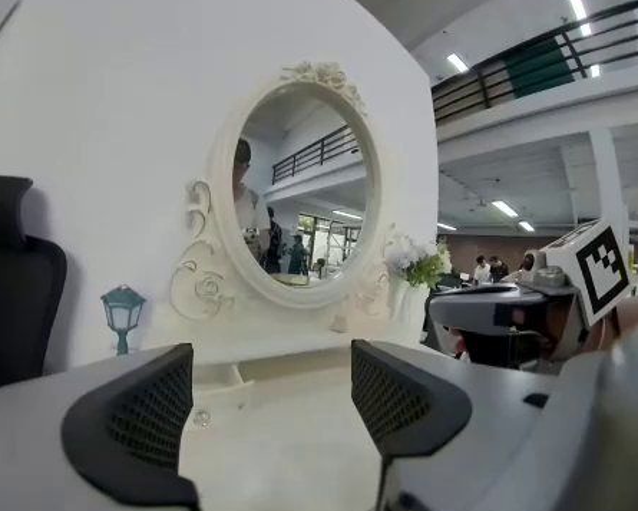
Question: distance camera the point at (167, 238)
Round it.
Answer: It's roughly 0.41 m from the lens.

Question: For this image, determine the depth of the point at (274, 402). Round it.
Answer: About 0.38 m from the camera.

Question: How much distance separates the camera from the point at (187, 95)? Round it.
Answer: About 0.38 m.

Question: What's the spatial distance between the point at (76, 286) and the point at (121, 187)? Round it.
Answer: I'd say 0.28 m.

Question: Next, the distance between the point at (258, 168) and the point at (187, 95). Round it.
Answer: approx 0.27 m

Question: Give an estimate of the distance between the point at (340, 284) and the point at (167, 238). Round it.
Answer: roughly 0.47 m

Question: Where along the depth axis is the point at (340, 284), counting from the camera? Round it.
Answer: About 0.63 m.

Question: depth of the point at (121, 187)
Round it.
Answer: Depth: 0.37 m.

